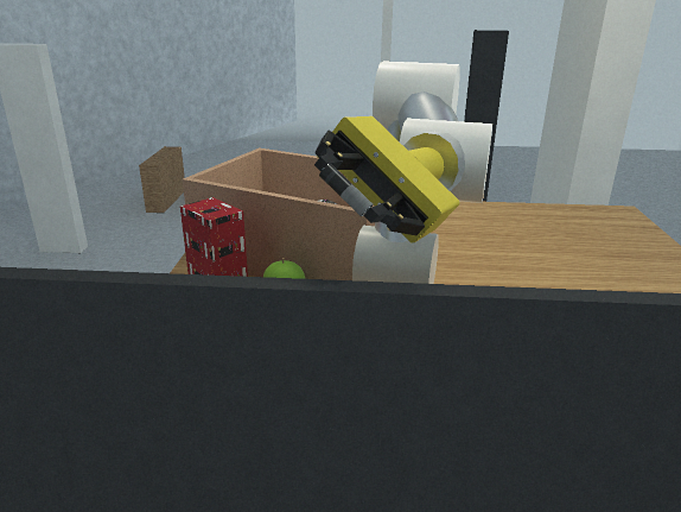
Query: Range to the box near (214, 238)? Measure in inches. Round it.
Result: 35
Query: How far back from the lens is the point at (273, 241)? Measure in inches. Round it.
Result: 40
Query: Is the point at (360, 137) at less than 8.6 inches from the camera? Answer yes or no.
Result: no
